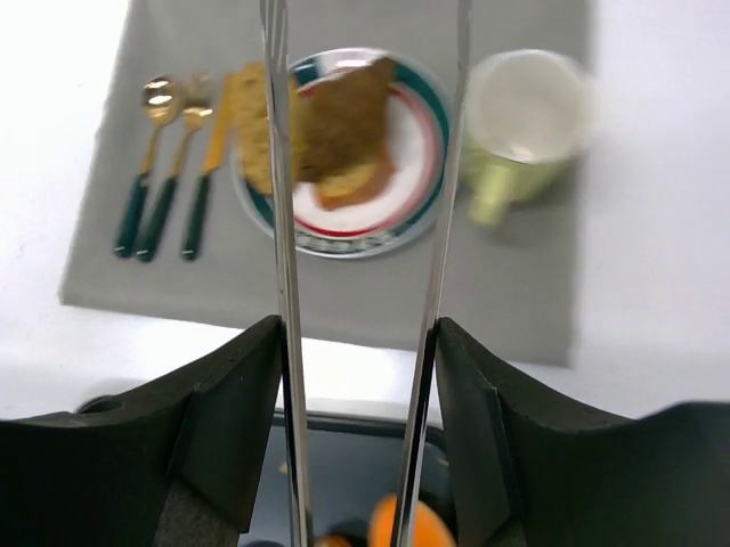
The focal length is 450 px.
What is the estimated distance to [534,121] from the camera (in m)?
0.32

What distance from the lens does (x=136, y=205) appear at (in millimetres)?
423

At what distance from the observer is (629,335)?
0.37 meters

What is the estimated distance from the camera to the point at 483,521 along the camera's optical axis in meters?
0.08

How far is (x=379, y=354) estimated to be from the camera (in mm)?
384

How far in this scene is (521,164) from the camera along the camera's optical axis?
28.7 centimetres

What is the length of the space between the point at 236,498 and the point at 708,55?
0.52 meters

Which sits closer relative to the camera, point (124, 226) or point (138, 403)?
point (138, 403)

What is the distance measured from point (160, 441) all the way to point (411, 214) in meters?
0.33

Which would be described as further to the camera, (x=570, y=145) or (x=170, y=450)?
(x=570, y=145)

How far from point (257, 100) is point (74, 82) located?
0.24 meters

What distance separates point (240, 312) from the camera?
39.2 cm

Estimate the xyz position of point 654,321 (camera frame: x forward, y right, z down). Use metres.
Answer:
(0.366, 0.230, 0.043)

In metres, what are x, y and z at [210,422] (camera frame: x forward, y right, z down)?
(0.085, -0.032, 0.029)

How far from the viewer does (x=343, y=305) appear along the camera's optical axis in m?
0.38

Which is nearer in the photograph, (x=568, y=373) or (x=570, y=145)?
(x=570, y=145)

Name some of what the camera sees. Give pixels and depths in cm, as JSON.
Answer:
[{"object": "pale green mug", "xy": [527, 108], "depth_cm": 32.4}]

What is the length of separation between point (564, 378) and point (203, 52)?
0.45 metres
